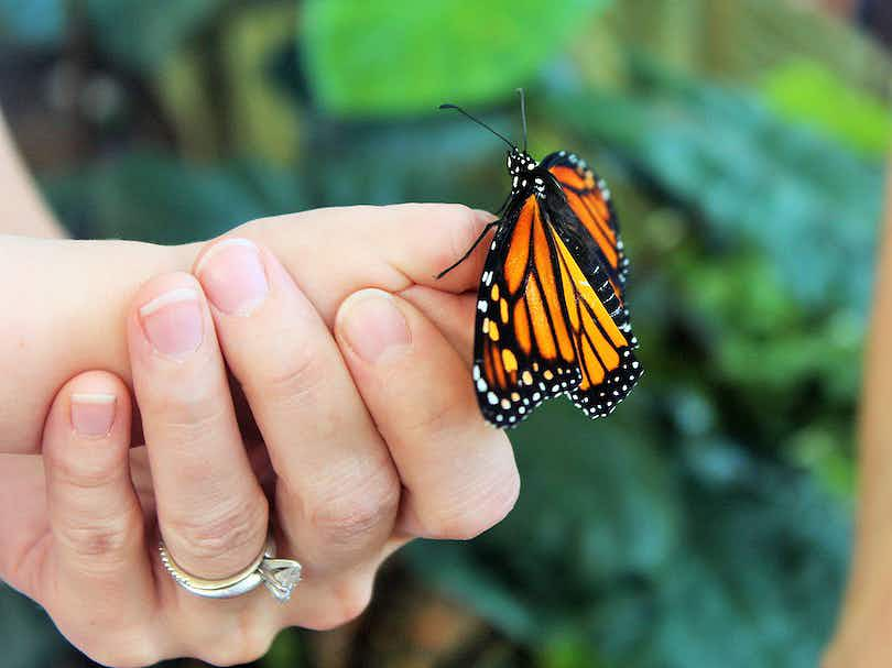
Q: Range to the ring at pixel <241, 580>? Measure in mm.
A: About 309 millimeters.
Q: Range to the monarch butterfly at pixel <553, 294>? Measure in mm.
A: About 256 millimeters.
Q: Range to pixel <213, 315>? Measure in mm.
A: About 280 millimeters.
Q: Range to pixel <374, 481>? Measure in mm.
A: About 299 millimeters.
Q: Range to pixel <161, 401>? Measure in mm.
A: About 277 millimeters.
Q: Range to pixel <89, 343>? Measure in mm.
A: About 282 millimeters.
